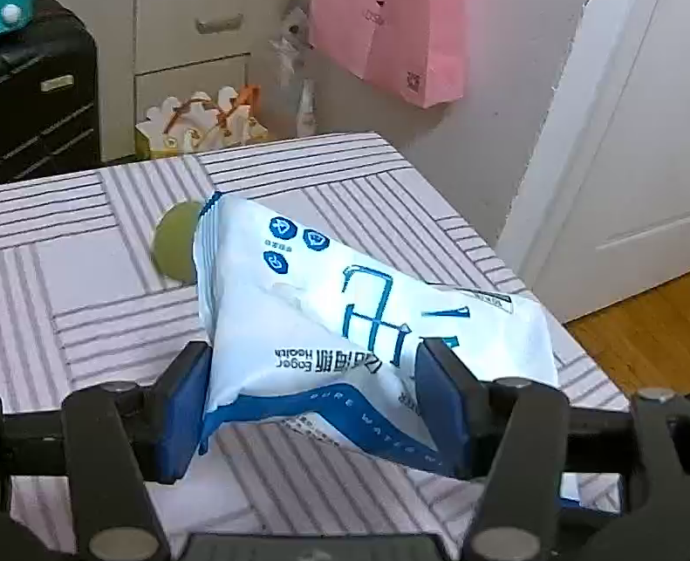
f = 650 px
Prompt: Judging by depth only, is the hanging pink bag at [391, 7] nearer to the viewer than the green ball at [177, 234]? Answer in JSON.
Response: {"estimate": false}

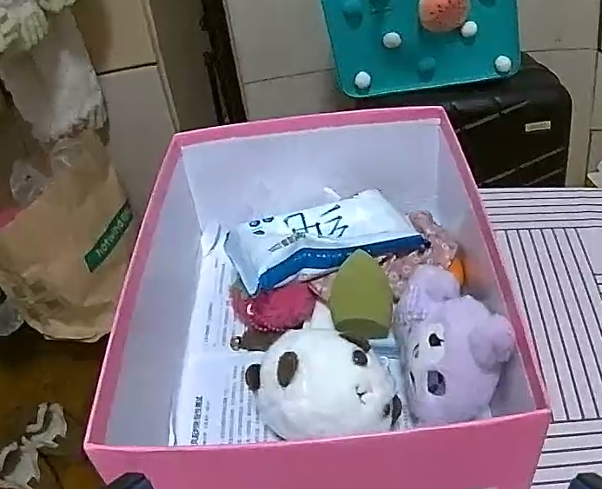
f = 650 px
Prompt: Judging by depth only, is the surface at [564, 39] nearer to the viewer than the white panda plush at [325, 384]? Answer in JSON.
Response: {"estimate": false}

